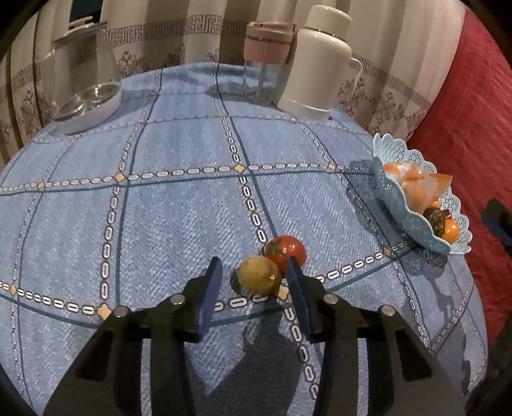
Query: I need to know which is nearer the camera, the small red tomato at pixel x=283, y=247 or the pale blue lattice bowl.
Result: small red tomato
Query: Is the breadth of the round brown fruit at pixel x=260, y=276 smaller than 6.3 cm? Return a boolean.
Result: True
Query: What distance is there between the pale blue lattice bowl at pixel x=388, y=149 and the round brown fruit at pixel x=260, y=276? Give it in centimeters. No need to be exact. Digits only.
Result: 29
